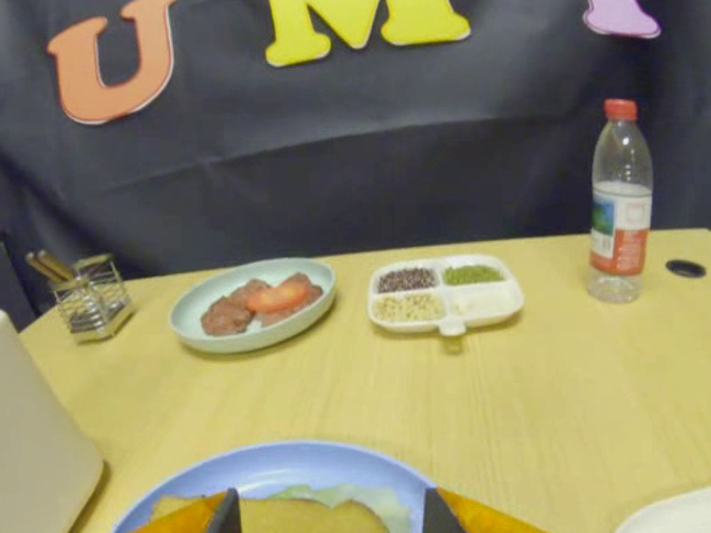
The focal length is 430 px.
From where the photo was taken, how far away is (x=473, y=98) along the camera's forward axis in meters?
0.666

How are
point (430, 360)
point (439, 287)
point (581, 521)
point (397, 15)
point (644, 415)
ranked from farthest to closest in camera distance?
point (397, 15), point (439, 287), point (430, 360), point (644, 415), point (581, 521)

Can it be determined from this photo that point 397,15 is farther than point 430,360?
Yes

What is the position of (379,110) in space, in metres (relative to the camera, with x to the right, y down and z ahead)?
(0.042, -0.307, 0.692)

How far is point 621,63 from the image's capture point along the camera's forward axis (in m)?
0.589

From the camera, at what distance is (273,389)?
36.2 centimetres

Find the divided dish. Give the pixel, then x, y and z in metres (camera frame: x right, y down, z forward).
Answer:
(445,292), at (0.097, 0.031, 0.459)

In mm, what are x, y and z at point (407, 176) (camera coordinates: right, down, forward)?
(89, -179, 725)

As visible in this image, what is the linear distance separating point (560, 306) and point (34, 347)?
71.4 centimetres

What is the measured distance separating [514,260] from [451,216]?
0.701 ft

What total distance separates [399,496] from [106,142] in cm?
86.1

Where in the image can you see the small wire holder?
[93, 295]

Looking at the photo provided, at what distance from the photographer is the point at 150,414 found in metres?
0.339

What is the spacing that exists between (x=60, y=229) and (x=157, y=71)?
1.465 ft

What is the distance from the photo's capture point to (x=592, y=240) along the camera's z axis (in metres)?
0.414

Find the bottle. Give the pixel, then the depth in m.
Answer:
(620, 208), 0.366 m

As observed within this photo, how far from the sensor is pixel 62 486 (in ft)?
0.662

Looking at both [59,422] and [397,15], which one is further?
[397,15]

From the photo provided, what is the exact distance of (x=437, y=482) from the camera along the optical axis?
240mm

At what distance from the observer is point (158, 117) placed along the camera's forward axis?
71.3cm
